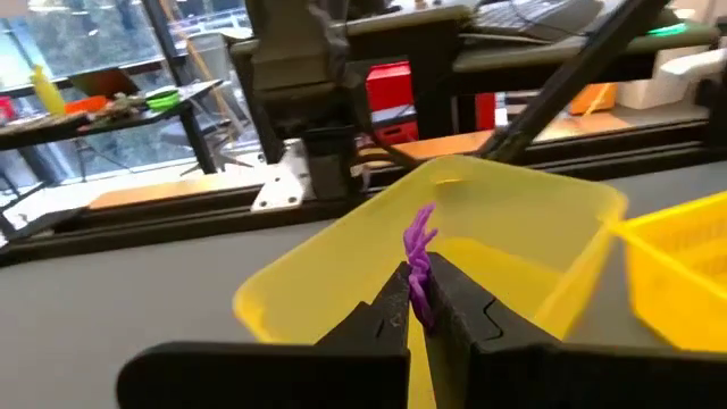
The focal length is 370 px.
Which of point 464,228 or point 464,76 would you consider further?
point 464,76

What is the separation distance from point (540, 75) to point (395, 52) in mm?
236

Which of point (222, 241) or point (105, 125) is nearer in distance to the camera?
point (222, 241)

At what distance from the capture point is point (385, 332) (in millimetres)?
61

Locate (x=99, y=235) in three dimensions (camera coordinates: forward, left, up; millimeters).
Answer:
(380, 279, -29)

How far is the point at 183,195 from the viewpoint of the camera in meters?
0.426

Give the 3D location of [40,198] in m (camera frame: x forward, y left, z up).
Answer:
(2.578, 2.313, 0.070)

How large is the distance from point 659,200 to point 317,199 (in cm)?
28.8

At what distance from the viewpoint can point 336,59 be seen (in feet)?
0.942

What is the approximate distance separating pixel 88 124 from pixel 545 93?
183.8 centimetres

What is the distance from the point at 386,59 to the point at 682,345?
0.575 m

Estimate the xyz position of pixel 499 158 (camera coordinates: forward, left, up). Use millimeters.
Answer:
(320, -115, 43)

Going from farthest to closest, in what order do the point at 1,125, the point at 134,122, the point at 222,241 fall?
the point at 1,125, the point at 134,122, the point at 222,241

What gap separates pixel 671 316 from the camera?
0.177 m

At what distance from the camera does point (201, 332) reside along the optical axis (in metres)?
0.254

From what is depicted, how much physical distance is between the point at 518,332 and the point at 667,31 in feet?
2.158

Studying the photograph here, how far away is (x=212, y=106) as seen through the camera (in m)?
2.167

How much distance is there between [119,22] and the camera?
2.632 m

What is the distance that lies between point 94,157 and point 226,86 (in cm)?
140.7

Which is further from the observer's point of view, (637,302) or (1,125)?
(1,125)

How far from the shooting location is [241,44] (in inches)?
23.73

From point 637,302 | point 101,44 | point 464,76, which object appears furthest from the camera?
point 101,44

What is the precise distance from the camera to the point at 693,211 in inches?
7.59
